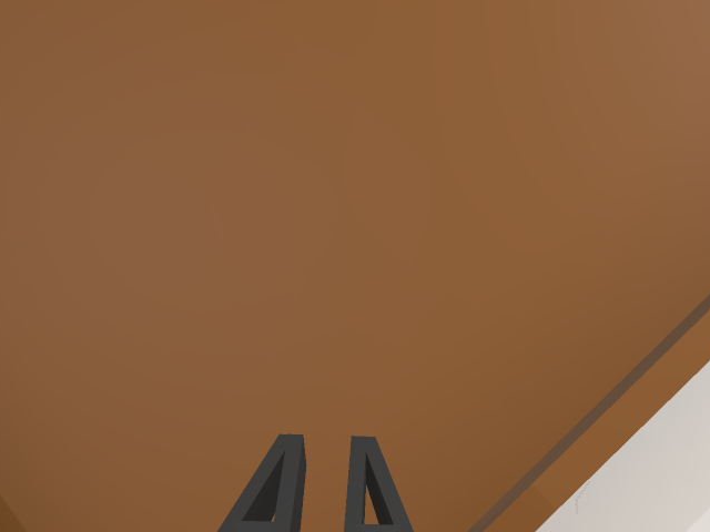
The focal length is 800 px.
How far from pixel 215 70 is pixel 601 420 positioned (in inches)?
5.95

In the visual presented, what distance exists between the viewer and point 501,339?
0.207 m

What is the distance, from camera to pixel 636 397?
15.6 centimetres

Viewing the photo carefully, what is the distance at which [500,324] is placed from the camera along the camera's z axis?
20.8 cm

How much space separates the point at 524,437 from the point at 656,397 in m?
0.052

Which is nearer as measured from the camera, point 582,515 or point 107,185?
point 582,515

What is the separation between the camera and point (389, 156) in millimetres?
222

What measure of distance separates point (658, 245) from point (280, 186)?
0.104 m

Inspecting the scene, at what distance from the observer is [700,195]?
0.663ft

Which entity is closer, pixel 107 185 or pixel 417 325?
pixel 417 325

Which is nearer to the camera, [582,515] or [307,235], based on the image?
[582,515]

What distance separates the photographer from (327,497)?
0.689ft

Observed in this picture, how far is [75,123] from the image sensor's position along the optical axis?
24.6 centimetres

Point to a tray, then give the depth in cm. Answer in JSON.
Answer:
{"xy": [350, 242], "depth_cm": 22.1}

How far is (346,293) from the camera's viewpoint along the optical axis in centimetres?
21.8

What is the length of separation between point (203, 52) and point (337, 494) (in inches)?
5.28

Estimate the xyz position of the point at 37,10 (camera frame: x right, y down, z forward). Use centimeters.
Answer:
(-10.0, -8.1, 25.6)

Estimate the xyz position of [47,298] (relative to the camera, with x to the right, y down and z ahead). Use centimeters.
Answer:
(-9.0, 1.0, 23.8)
